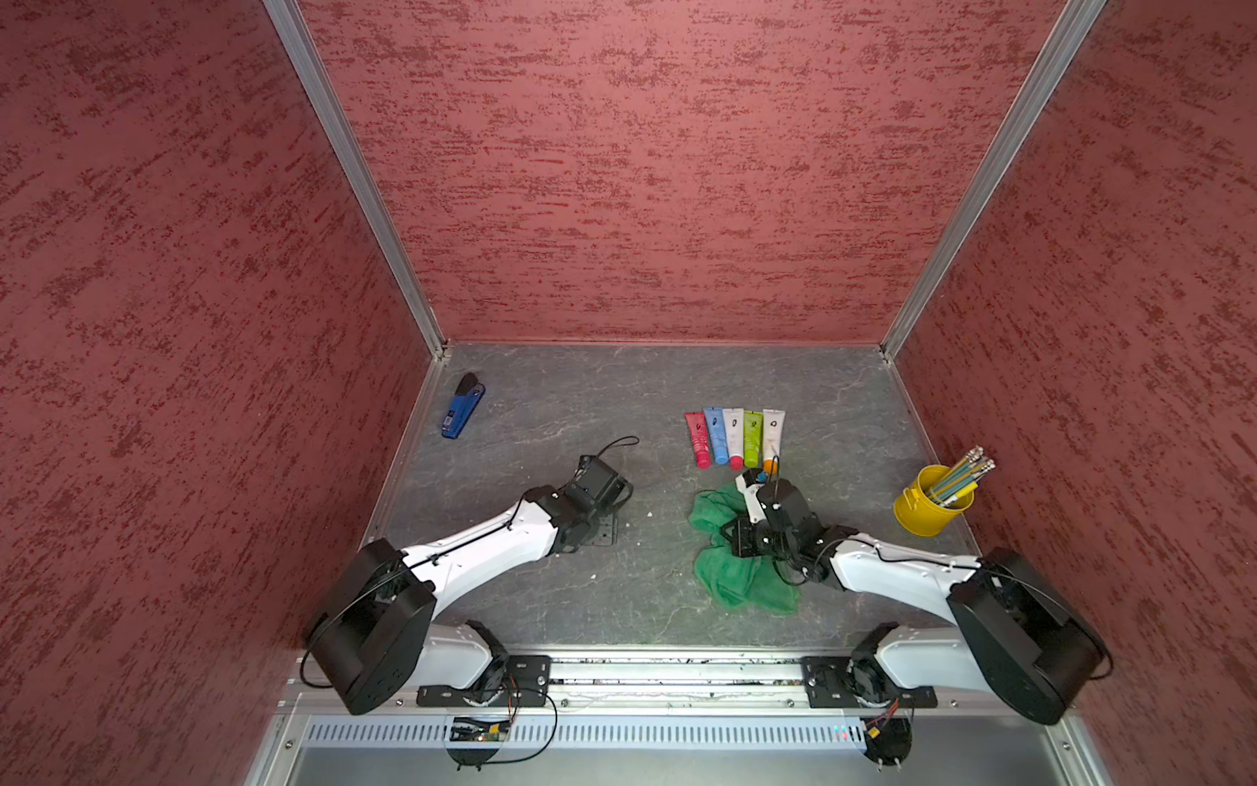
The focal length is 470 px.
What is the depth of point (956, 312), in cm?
102.6
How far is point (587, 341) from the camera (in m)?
1.268
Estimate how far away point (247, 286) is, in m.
0.668
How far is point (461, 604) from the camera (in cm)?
83.2
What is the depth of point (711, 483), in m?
1.004
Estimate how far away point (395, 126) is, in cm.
85.4
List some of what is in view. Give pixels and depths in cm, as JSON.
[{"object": "blue toothpaste tube", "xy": [714, 414], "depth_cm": 108.5}, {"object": "lime green toothpaste tube", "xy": [753, 420], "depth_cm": 107.1}, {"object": "blue stapler", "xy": [470, 392], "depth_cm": 113.2}, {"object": "pencils in cup", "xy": [965, 476], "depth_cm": 83.5}, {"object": "white tube pink cap", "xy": [734, 416], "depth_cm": 107.6}, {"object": "yellow cup", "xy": [914, 510], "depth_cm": 86.9}]
